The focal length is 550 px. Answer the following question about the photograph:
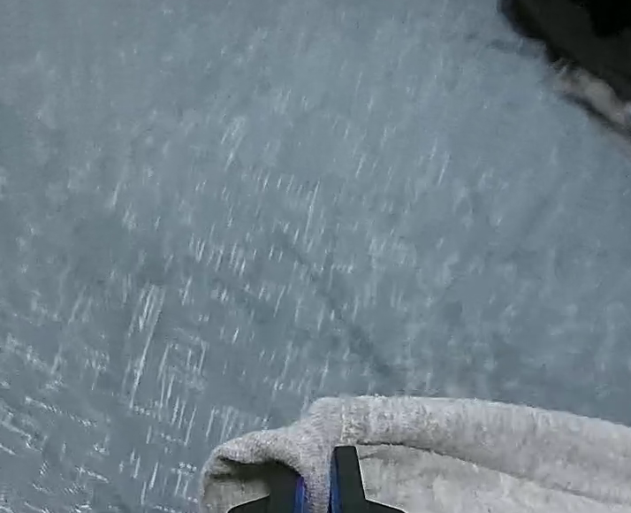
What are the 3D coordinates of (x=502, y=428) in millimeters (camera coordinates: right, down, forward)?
(59, 53, 157)

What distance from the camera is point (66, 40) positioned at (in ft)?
1.148

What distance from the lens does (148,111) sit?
310mm

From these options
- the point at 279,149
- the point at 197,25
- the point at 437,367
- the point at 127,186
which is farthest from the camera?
the point at 197,25

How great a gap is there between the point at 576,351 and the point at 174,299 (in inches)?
7.87

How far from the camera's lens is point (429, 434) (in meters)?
0.149

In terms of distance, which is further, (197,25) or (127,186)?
(197,25)

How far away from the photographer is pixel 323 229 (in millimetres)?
274

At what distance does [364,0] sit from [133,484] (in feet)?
1.513

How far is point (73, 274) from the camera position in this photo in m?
0.223

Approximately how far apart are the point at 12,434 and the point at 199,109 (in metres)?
0.219

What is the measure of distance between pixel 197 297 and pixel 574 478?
16.7cm

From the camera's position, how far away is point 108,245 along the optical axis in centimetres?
23.8

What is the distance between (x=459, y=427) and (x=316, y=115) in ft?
0.775

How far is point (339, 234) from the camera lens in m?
0.273

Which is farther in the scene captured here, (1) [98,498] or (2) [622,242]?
(2) [622,242]

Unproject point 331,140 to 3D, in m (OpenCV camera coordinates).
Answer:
(0.010, -0.070, 0.324)

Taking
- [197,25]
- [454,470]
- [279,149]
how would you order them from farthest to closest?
[197,25] → [279,149] → [454,470]

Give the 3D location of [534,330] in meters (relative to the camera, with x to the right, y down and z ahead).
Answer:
(0.111, 0.036, 0.259)

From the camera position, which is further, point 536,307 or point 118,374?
point 536,307

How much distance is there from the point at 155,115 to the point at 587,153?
322 millimetres

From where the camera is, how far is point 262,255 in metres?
0.253

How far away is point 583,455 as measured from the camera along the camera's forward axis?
0.162 metres
